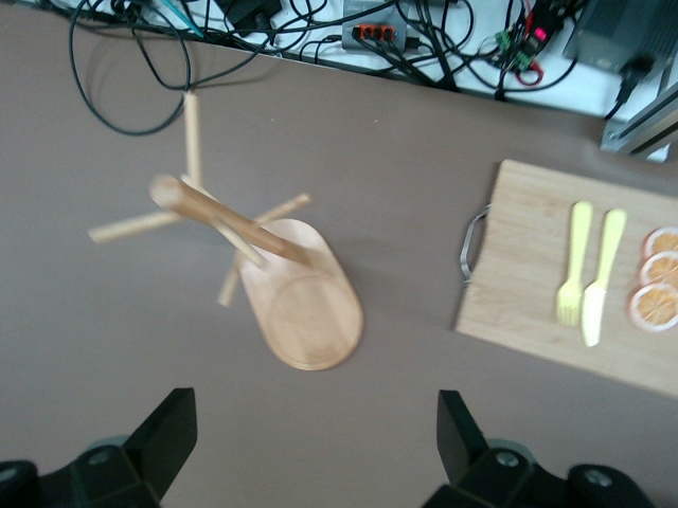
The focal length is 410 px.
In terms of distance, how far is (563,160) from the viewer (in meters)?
0.551

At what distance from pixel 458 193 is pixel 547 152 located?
0.131m

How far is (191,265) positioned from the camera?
1.994 ft

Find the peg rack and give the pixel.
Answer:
(265,265)

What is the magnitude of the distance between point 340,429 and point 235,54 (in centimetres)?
58.0

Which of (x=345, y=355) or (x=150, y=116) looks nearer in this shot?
(x=345, y=355)

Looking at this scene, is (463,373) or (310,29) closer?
(463,373)

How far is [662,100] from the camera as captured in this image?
0.448 m

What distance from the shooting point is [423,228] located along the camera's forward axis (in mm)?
567

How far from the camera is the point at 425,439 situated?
1.756 feet

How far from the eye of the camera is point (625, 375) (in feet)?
1.640

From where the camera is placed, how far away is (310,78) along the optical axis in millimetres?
616

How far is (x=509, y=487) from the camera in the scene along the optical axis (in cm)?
9.3

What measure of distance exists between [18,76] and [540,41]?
2.710 ft

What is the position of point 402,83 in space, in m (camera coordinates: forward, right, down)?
(0.595, 0.087, -0.256)

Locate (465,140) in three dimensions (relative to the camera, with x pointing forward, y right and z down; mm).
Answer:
(573, 172, -166)

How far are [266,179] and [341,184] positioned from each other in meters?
0.113
